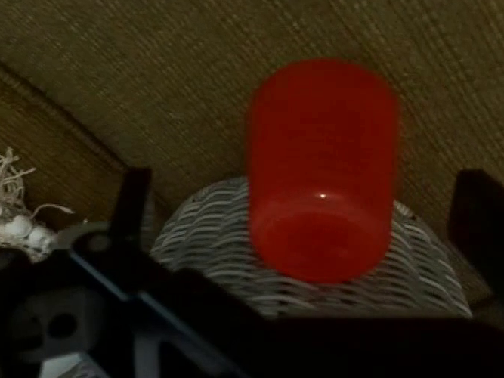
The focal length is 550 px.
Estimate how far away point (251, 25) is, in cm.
26.0
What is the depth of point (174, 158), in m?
0.333
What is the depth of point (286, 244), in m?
0.232
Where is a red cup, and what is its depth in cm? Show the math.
Position in the image: (323, 113)
Endpoints: (315, 282), (326, 59)
Span in pixels = sqrt((326 - 315)^2 + (282 - 59)^2) = 223 px
Physical span: about 10.3 cm
Depth = focal length * physical span / span in pixels = 550 * 10.3 / 223 = 25.4 cm
